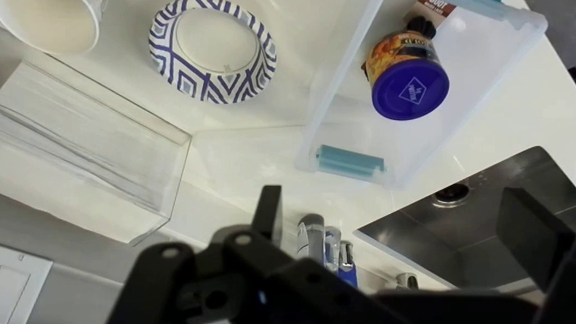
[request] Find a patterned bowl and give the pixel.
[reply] (216,47)
